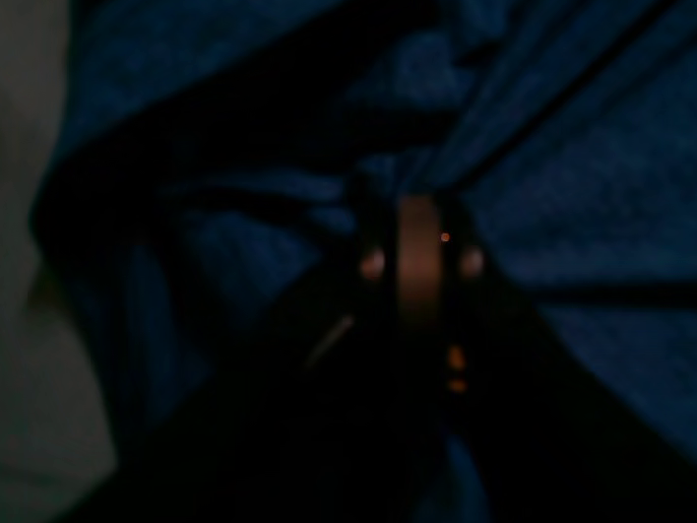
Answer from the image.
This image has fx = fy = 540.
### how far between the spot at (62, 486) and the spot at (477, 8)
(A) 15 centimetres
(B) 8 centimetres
A

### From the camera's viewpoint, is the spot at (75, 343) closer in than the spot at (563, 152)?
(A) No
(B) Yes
A

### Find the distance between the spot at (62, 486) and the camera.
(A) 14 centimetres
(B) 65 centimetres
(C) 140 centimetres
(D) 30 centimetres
A

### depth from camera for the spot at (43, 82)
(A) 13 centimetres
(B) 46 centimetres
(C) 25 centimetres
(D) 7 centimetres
A

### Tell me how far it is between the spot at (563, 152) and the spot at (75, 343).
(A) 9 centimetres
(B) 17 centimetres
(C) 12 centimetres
C

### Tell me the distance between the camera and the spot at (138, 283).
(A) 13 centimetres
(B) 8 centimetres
A

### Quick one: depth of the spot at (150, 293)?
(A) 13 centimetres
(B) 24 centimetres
A

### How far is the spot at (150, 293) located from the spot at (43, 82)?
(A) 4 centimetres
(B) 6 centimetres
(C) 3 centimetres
B

